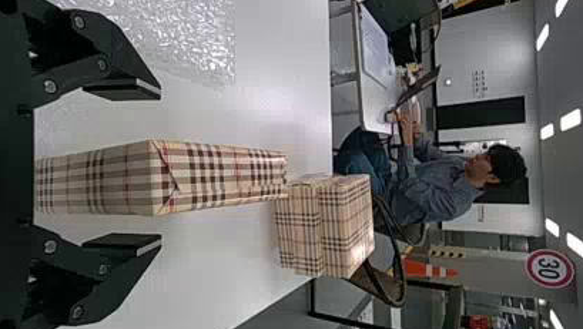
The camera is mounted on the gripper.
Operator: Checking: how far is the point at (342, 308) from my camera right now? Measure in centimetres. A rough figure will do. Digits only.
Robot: 276
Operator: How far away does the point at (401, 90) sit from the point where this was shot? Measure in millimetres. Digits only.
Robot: 1643
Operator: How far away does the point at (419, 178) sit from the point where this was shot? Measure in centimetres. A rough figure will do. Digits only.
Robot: 169
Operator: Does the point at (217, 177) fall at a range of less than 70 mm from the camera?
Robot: Nope.
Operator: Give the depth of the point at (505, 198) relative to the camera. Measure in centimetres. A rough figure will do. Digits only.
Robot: 900
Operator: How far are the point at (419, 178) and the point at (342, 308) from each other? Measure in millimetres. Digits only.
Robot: 1639
